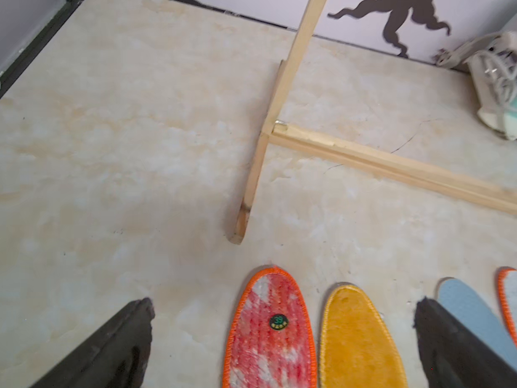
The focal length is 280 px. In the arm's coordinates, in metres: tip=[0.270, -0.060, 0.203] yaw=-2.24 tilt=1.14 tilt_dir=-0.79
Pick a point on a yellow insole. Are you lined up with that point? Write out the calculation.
Yellow insole: at (364, 382)
Spot straight below the gripper: (228, 358)
Offset right in the image ≈ 0.119 m
Offset up in the image ≈ -0.015 m
Image right, in the arm's axes = (cos(yaw), sin(yaw)) = (cos(-2.24), sin(-2.24)) = (-0.620, -0.784)
Image up, in the arm's axes = (-sin(yaw), cos(yaw)) = (0.784, -0.620)
Move = offset right × image right + offset up × image up = 0.119 × (-0.620, -0.784) + (-0.015) × (0.784, -0.620) = (-0.086, -0.084) m
New position = tip + move = (0.270, -0.060) + (-0.086, -0.084) = (0.184, -0.144) m
Length of the move = √((-0.086)² + (-0.084)²) = 0.120 m
Lined up (within 0.02 m)? 0.120 ≥ 0.02, so no
